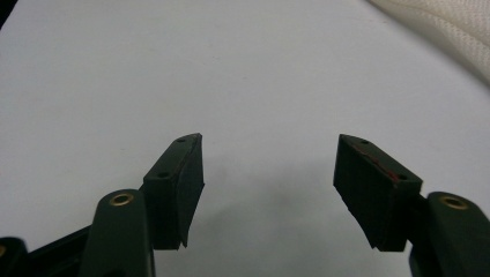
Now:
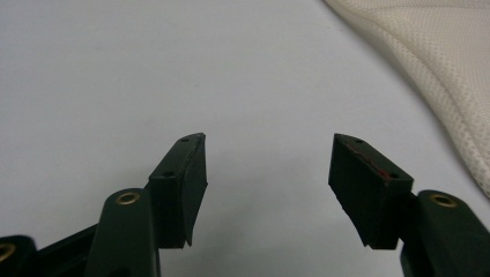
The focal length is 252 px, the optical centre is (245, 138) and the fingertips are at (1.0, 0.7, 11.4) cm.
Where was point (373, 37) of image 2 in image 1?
[423, 25]
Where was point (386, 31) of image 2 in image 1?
[437, 16]
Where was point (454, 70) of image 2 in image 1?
out of view
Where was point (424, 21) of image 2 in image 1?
[481, 2]
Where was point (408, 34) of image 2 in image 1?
[464, 16]
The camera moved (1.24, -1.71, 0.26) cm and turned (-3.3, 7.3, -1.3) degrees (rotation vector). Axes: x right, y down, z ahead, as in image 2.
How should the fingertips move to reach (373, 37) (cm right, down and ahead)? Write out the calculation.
In image 1: (423, 25)
Lens distortion: small
Without the rotation = (423, 25) rotated by (3.3, -7.3, 1.3) degrees = (385, 20)
Parallax in y = 20 − 37 = -17 px
Pixels from centre = 20 − 138 = -118 px
Depth = (focal length × move down − pixels from centre × move ahead) ÷ parallax = (252 × (-1.71) − (-118) × 0.26) ÷ (-17) = (-430.92 − (-30.68)) ÷ (-17) = -400.24 ÷ (-17) = 23.5 cm
Right of the camera ≈ 12.1 cm
Down from the camera ≈ -9.6 cm
From the fingertips = (right, down, depth) − fingertips = (12.1, -9.6, 23.5) − (1.0, 0.7, 11.4) = (11.1, -10.3, 12.1) cm
Would the fingertips close on that exact spot? no
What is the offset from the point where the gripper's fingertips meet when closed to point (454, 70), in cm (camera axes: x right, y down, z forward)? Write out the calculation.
In image 1: out of view, so can't triangulate
Depth by eye ≈ 20.7 cm
Right of the camera ≈ 17.4 cm
Down from the camera ≈ -5.6 cm
From the fingertips = (right, down, depth) − fingertips = (17.4, -5.6, 20.7) − (1.0, 0.7, 11.4) = (16.4, -6.3, 9.3) cm
Would the fingertips close on that exact spot? no
